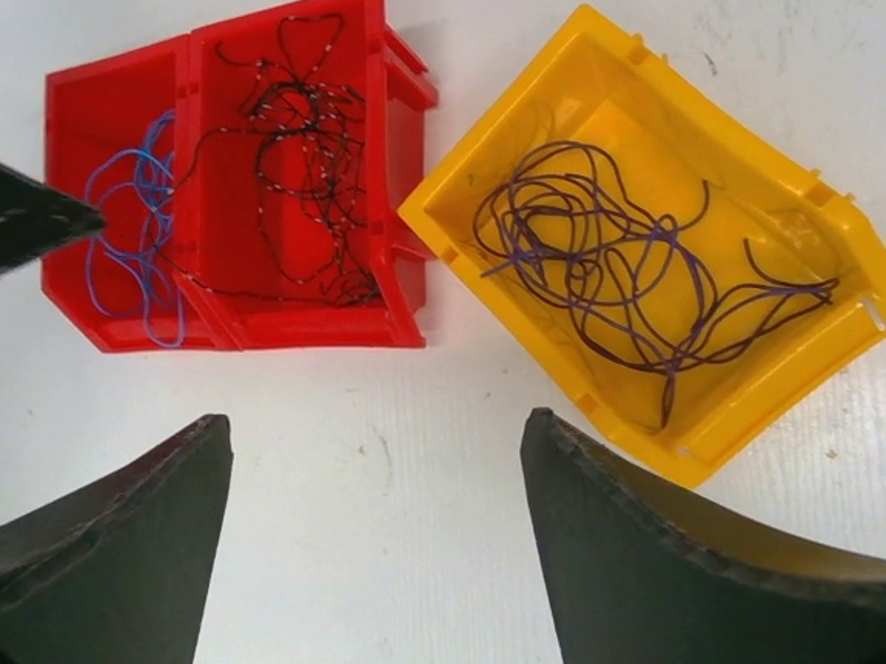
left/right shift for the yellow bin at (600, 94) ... 11.4 centimetres to the right
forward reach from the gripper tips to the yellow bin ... 22.3 centimetres
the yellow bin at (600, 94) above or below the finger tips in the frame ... above
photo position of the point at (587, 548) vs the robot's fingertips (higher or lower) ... lower
